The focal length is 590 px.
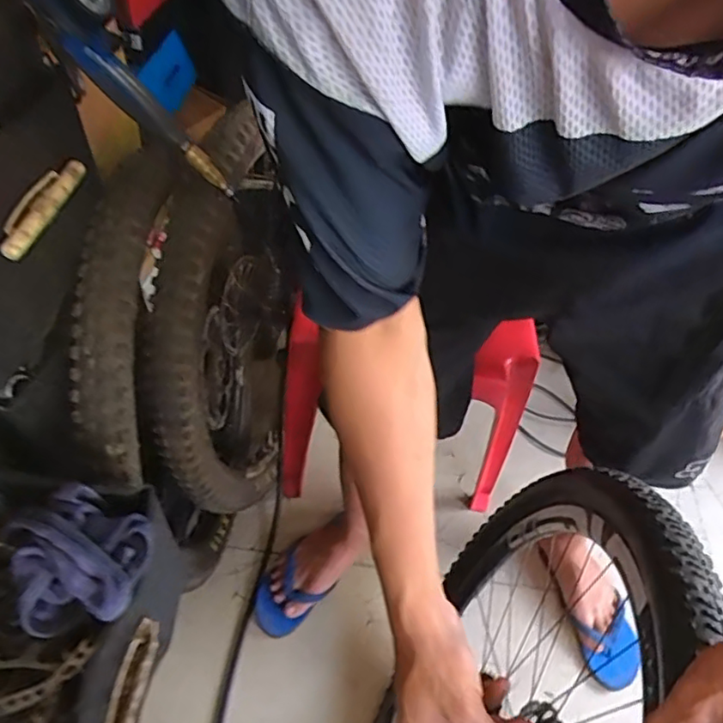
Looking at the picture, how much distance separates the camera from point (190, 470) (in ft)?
2.644

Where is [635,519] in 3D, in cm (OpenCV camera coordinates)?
(26.6, 15.3, 57.5)

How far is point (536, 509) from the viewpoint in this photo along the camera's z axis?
31.49 inches

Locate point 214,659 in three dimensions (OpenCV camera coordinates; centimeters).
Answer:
(-25.0, 50.6, 100.7)

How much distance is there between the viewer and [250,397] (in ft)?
4.129

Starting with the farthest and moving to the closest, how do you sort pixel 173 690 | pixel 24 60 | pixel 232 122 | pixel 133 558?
1. pixel 173 690
2. pixel 232 122
3. pixel 24 60
4. pixel 133 558

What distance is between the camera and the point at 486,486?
117.3 cm

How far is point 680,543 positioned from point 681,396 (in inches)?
8.29

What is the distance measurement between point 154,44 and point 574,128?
1035 mm

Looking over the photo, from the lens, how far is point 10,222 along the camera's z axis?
54.1 cm

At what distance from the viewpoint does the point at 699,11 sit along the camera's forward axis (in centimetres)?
22.9

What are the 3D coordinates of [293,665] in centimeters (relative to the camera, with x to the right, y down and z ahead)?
(-11.3, 50.3, 98.1)

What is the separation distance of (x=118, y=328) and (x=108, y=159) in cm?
22.6

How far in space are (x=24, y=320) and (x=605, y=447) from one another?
67.8 centimetres

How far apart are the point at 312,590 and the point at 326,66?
0.943 metres

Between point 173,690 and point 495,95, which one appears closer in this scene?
point 495,95

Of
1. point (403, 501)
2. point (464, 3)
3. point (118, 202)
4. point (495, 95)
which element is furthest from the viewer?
point (118, 202)

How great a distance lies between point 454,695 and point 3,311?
514 mm

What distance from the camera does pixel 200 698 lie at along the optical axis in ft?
3.204

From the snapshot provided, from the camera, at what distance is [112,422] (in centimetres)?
62.6

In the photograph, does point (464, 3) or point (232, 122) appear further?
point (232, 122)

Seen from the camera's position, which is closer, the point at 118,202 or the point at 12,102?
the point at 12,102

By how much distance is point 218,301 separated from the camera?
94.6cm
